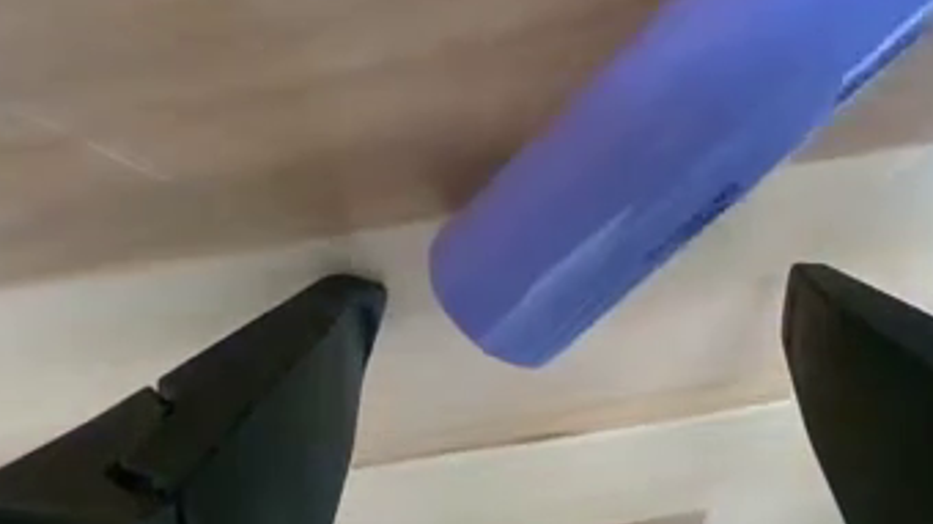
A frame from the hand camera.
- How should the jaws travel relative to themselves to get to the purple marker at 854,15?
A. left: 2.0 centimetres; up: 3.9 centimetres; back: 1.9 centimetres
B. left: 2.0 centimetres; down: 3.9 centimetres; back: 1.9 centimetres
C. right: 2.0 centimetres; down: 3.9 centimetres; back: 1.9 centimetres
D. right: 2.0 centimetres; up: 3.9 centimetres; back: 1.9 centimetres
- D
